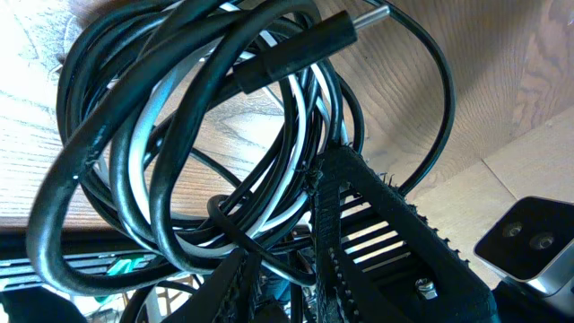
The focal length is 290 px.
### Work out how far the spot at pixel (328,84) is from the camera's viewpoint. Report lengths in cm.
About 11.4 centimeters.

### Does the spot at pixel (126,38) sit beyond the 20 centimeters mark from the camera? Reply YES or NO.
NO.

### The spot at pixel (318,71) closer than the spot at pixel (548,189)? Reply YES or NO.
YES.

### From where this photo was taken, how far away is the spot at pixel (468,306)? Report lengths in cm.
About 9.9 centimeters.

